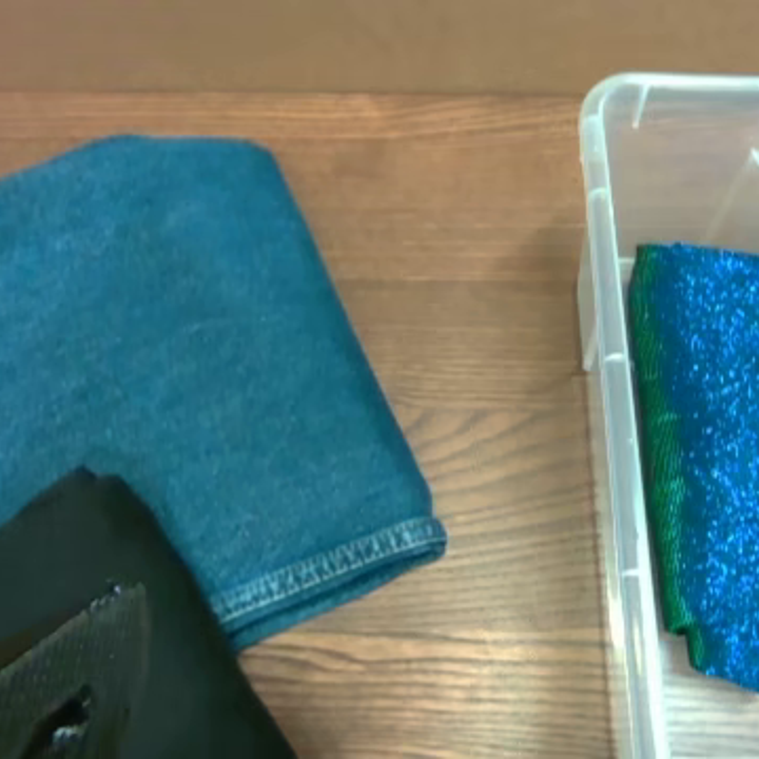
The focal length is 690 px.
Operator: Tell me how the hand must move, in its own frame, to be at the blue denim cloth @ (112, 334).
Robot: left: 18.6 cm, down: 6.1 cm, forward: 25.5 cm
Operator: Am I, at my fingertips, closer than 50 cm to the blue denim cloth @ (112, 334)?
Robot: yes
